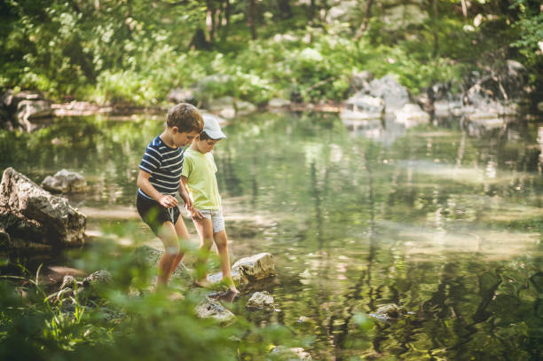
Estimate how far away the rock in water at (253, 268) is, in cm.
527.3
